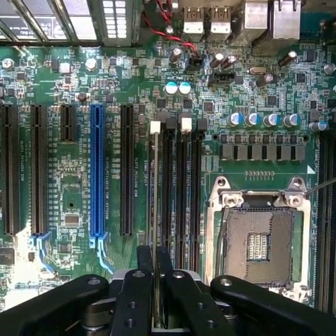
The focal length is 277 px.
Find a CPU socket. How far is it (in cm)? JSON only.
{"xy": [257, 242], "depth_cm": 19.9}
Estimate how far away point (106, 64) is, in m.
0.194
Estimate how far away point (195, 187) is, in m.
0.195
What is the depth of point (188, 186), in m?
0.195
